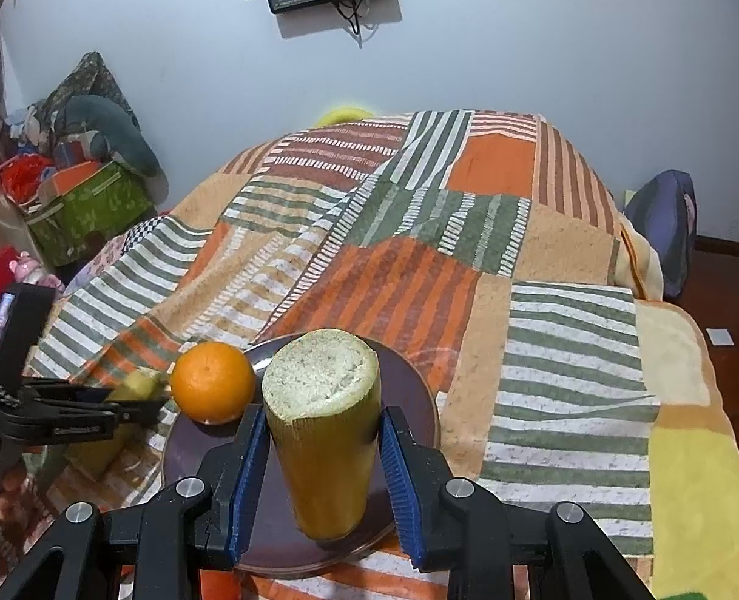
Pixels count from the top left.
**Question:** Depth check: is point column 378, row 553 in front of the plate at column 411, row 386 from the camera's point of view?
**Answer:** Yep.

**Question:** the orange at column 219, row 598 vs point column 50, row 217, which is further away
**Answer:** point column 50, row 217

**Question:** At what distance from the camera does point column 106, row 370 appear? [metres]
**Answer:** 0.303

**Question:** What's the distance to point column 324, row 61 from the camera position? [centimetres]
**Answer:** 111.0

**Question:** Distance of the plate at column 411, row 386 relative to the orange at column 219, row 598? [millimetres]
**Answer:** 178

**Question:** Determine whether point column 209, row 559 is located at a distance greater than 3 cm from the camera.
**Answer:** Yep.

